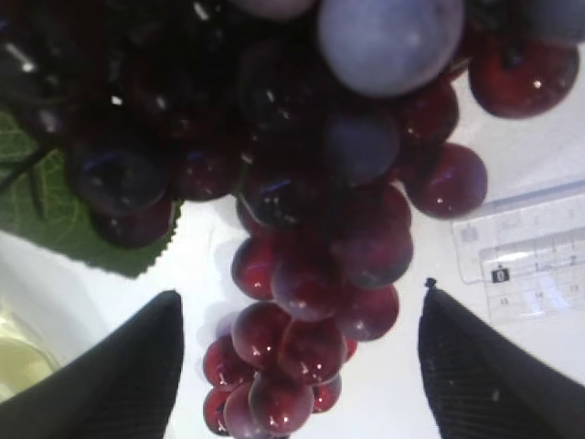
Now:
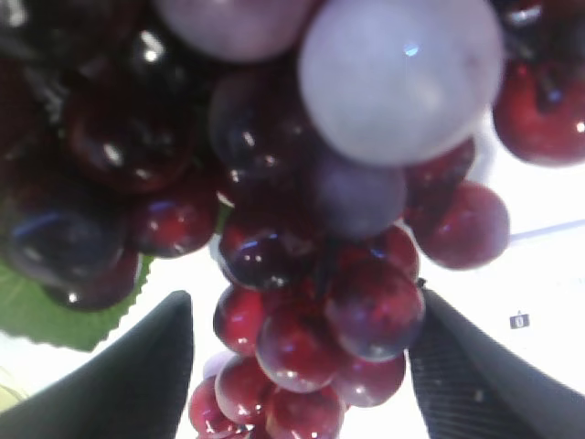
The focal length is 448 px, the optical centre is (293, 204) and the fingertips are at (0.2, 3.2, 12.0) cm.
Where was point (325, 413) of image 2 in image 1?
[329, 348]
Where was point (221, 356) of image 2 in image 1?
[232, 314]
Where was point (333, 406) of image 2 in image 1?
[335, 342]
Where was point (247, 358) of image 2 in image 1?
[260, 302]
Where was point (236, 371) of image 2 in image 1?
[250, 317]
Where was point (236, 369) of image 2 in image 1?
[250, 315]
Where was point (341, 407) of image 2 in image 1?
[342, 346]
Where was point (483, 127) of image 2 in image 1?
[463, 92]
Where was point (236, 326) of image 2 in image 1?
[251, 273]
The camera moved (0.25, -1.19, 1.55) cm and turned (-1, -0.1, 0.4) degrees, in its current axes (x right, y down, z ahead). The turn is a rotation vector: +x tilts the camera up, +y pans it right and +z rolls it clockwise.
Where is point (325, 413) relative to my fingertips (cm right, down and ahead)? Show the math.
In image 1: (329, 348)
Lens distortion: small
With the camera's turn undone = (329, 348) rotated by (1, 0.1, -0.4) degrees = (331, 339)
Shift in y = 339 - 413 = -74 px
Pixels from centre = 339 - 204 = 135 px
Depth = (focal length × move down - pixels from centre × move ahead) / shift = (448 × (-1.19) - 135 × 1.55) / (-74) = (-533.12 - 209.25) / (-74) = -742.37 / (-74) = 10.0 cm
Right of the camera = (x - centre x) × depth / focal length = (325 - 293) × 10.0 / 448 = 0.7 cm
Down from the camera = (y - centre y) × depth / focal length = (413 - 204) × 10.0 / 448 = 4.7 cm
From the fingertips = (right, down, depth) - fingertips = (0.7, 4.7, 10.0) - (0.2, 3.2, 12.0) = (0.5, 1.5, -2.0) cm
Is that point where the fingertips would close? yes
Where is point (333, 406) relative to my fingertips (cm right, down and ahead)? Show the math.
In image 1: (335, 342)
Lens distortion: small
With the camera's turn undone = (335, 342) rotated by (1, 0.1, -0.4) degrees = (336, 333)
Shift in y = 333 - 406 = -73 px
Pixels from centre = 333 - 204 = 129 px
Depth = (focal length × move down - pixels from centre × move ahead) / shift = (448 × (-1.19) - 129 × 1.55) / (-73) = (-533.12 - 199.95) / (-73) = -733.07 / (-73) = 10.0 cm
Right of the camera = (x - centre x) × depth / focal length = (333 - 293) × 10.0 / 448 = 0.9 cm
Down from the camera = (y - centre y) × depth / focal length = (406 - 204) × 10.0 / 448 = 4.5 cm
From the fingertips = (right, down, depth) - fingertips = (0.9, 4.5, 10.0) - (0.2, 3.2, 12.0) = (0.7, 1.3, -2.0) cm
Is that point where the fingertips would close? yes
